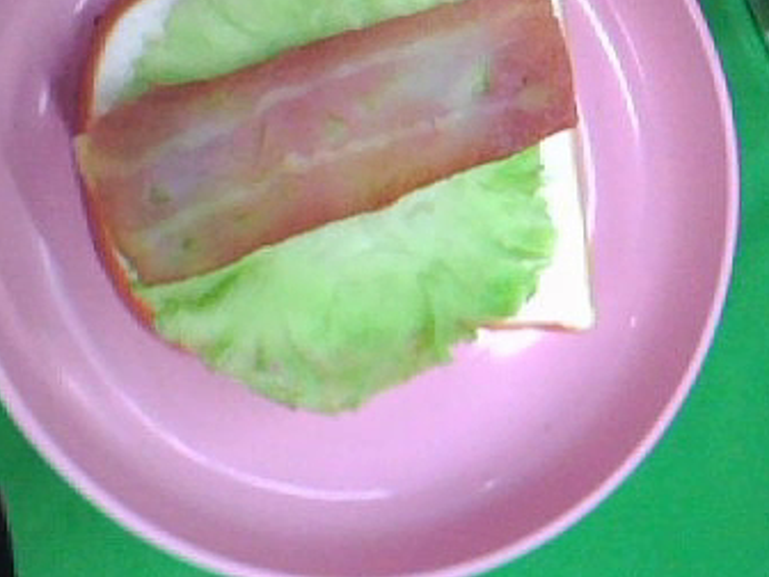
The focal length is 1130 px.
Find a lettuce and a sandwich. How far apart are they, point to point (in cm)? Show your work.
Lettuce: at (365, 301), depth ≈ 28.7 cm
Sandwich: at (330, 140), depth ≈ 27.7 cm
Offset in the image plane ≈ 4.1 cm
Depth offset = 28.7 − 27.7 = 1.0 cm
Distance = √(offset in the image plane² + depth offset²) = √(4.1² + 1.0²) = 4.2 cm
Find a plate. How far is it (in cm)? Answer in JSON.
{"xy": [422, 488], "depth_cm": 31.0}
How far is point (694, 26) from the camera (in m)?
0.31
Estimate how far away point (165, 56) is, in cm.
26.7
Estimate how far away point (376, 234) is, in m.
0.29
